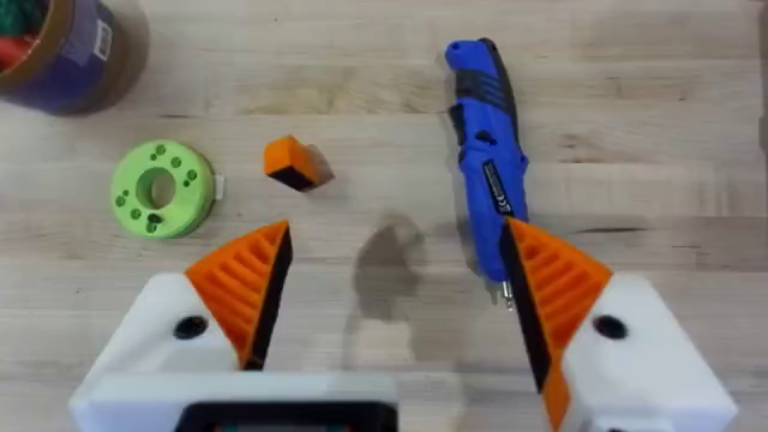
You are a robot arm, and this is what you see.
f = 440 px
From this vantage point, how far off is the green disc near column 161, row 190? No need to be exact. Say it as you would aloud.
forty-one centimetres
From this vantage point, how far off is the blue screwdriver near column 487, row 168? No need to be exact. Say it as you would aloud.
thirty-five centimetres
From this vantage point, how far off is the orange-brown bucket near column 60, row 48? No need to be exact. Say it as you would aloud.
thirty-four centimetres
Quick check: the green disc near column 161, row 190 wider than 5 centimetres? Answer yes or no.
yes
